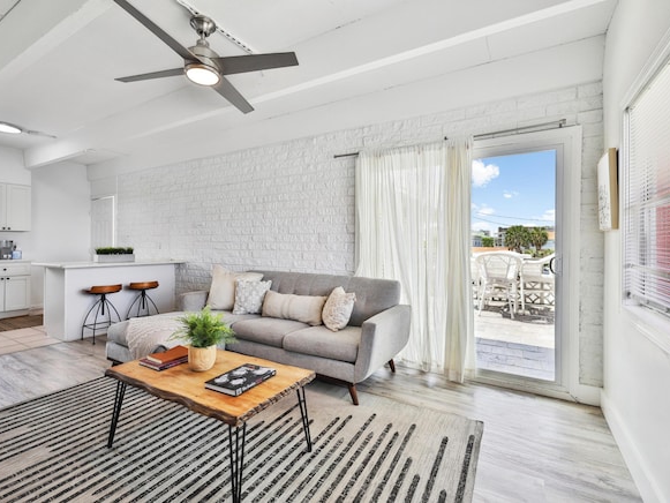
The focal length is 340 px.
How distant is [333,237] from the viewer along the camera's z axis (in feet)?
12.2

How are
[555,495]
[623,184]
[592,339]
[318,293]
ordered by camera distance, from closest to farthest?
[555,495] < [623,184] < [592,339] < [318,293]

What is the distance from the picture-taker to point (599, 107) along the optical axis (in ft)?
8.19

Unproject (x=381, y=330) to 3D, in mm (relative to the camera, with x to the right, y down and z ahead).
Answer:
(346, 593, 2576)

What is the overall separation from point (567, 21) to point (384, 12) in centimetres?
125

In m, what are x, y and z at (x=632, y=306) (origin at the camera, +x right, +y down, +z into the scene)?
(1.66, 0.31, 1.92)

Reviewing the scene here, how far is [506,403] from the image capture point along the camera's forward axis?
8.42ft

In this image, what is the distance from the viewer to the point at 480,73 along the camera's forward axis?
2.89m

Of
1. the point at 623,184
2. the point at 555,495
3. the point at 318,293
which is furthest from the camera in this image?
the point at 318,293

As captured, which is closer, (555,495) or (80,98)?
(555,495)

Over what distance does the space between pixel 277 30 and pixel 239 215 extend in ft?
7.77

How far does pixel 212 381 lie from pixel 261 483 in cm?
55

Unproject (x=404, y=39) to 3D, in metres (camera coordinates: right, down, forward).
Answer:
(0.47, -1.44, 2.34)

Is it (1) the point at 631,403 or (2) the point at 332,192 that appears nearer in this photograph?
(1) the point at 631,403

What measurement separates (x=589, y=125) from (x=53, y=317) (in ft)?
19.3

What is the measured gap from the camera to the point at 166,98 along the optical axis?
12.4 feet

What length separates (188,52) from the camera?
2133 mm

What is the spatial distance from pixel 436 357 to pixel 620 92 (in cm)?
231

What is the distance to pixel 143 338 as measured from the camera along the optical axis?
9.22 feet

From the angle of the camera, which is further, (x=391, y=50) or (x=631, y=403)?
(x=391, y=50)

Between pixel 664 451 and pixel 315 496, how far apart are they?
152cm

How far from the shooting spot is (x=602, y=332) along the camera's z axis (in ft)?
8.26

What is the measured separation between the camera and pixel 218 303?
3.75 m
